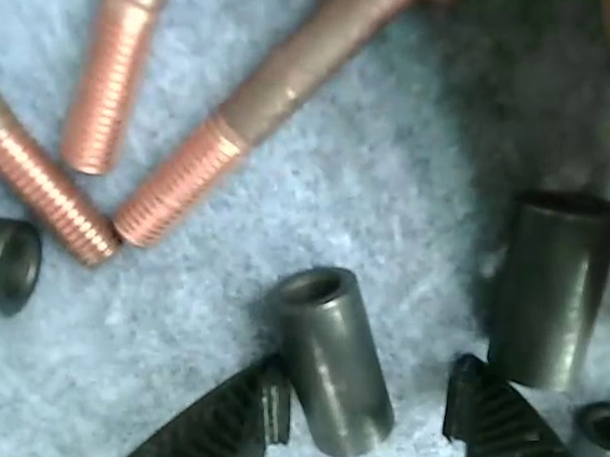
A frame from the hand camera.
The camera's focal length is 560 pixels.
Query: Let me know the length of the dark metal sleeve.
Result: 0.037 meters
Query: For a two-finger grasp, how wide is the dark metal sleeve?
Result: 0.017 meters
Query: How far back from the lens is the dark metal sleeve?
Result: 0.100 meters
